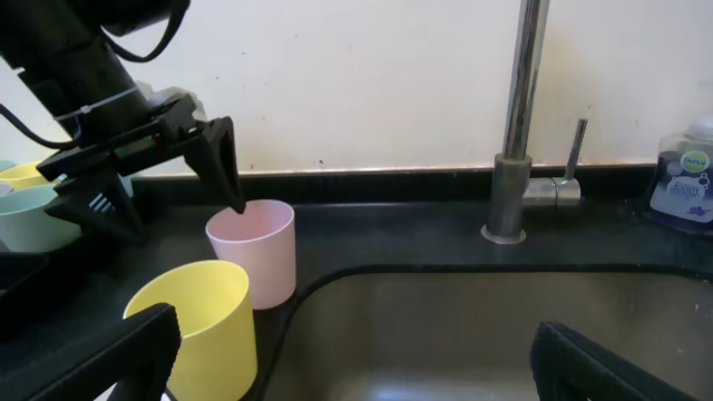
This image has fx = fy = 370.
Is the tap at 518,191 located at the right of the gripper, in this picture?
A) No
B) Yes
B

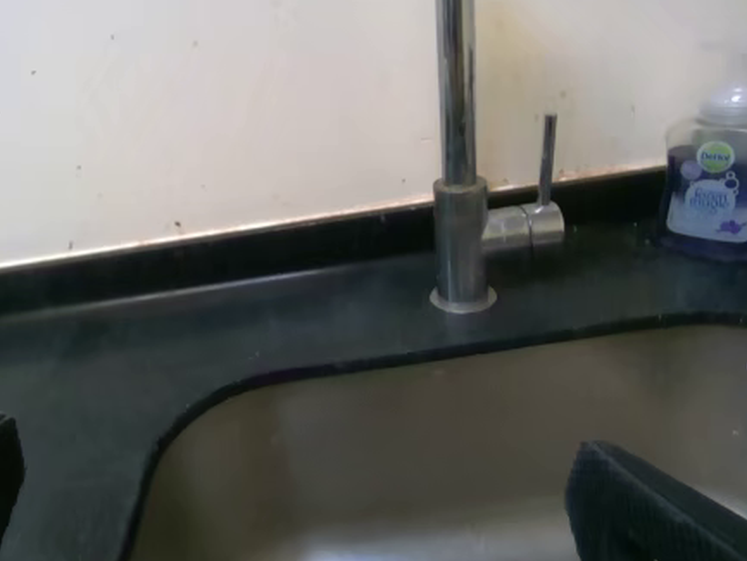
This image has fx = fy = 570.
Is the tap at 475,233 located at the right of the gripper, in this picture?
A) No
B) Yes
B

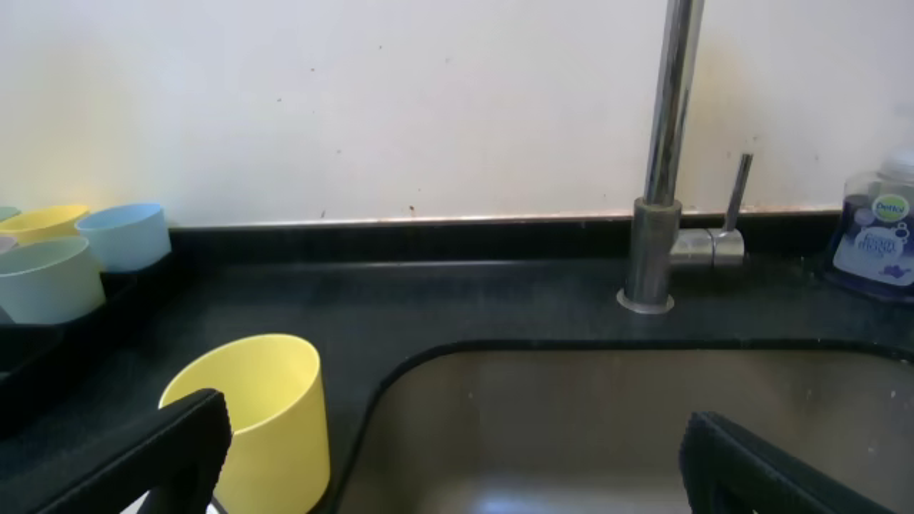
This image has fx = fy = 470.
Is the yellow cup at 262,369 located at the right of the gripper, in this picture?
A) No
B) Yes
A

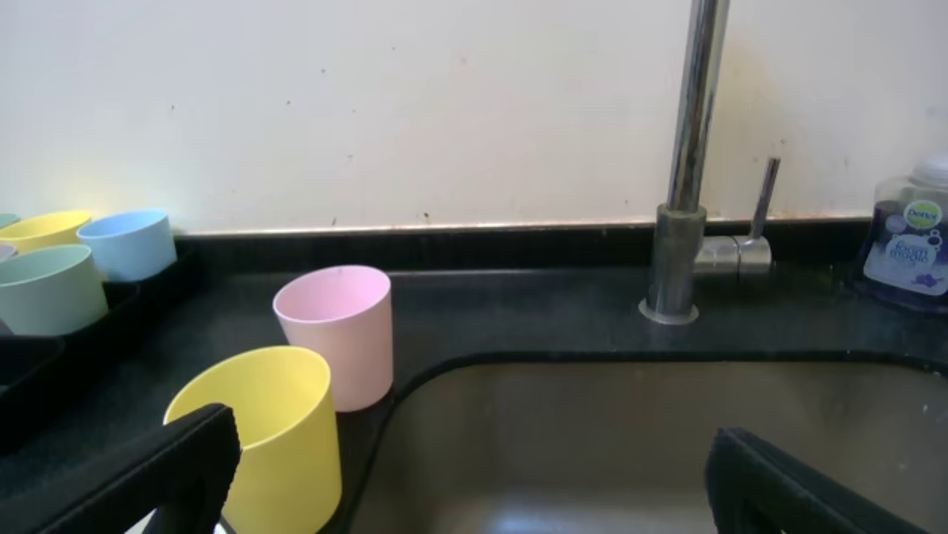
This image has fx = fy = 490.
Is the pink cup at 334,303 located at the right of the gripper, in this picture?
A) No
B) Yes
A

